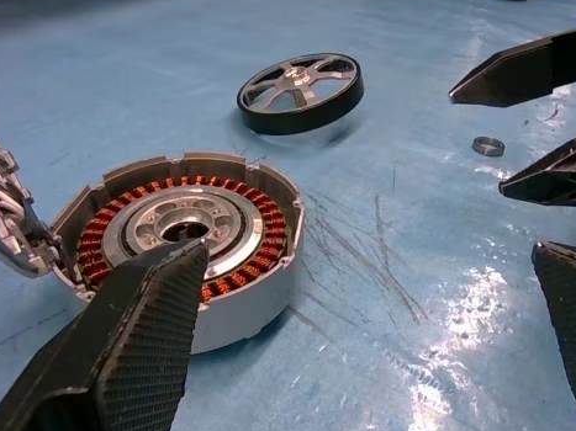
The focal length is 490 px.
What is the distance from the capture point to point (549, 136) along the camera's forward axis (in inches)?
12.17

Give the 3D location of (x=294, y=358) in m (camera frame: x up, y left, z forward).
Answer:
(-0.050, -0.002, 0.170)

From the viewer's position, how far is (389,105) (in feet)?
1.12

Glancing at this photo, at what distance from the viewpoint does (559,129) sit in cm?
31.6

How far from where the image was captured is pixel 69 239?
0.18m

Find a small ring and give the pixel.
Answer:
(489, 145)

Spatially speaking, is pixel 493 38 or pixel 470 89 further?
pixel 493 38

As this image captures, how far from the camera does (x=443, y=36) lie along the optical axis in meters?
0.48

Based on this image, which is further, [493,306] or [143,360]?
[493,306]

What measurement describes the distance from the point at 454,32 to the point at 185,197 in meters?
0.41

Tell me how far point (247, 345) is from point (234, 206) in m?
0.06

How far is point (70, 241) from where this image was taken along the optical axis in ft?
0.59

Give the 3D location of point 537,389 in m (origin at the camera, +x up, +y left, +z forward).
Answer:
(-0.060, -0.085, 0.158)

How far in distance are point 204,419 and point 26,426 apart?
102 millimetres

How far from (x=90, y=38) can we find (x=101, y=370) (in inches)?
17.00

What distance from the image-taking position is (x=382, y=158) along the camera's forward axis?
0.925 feet

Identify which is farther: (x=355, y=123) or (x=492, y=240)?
(x=355, y=123)

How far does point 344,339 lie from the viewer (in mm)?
177
